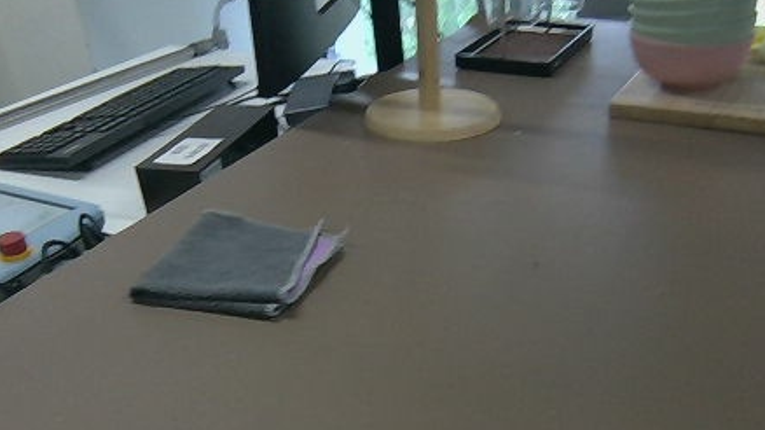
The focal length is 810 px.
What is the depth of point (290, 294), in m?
0.557
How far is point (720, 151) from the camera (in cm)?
76.5
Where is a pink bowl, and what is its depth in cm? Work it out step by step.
Location: (678, 65)
Endpoints: (637, 61), (741, 65)
Size in the image = sqrt((741 - 637)^2 + (65 - 61)^2) = 104 px
True size ≈ 10.7 cm
Distance from the camera = focal length * true size / size in the image = 810 * 10.7 / 104 = 83.3 cm
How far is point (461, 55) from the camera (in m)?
1.029
